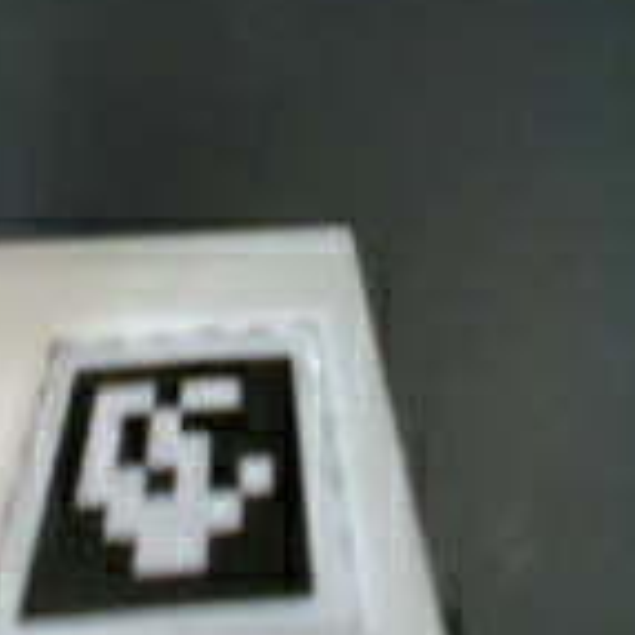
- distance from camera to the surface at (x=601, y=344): 15.6 centimetres
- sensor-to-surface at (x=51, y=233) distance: 14.2 centimetres
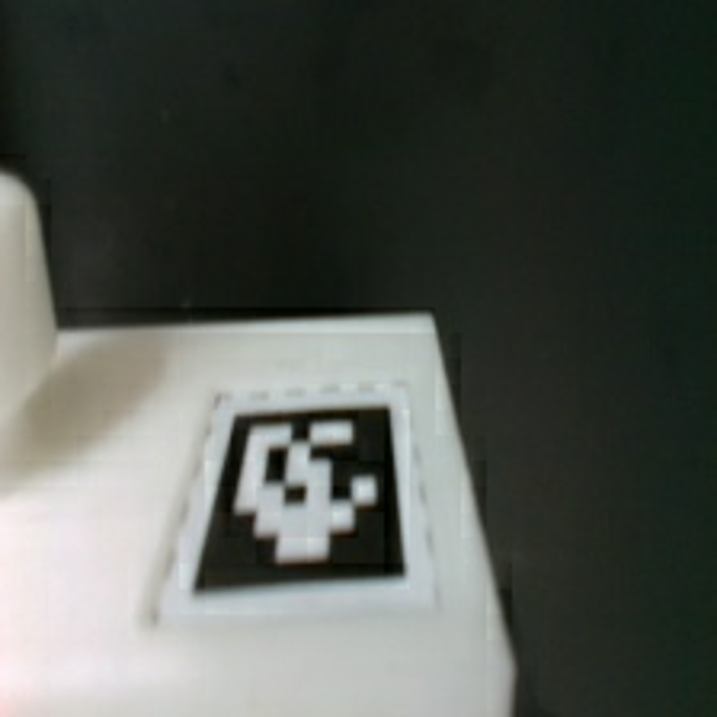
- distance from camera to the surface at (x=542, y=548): 15.1 centimetres
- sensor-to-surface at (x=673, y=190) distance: 12.9 centimetres
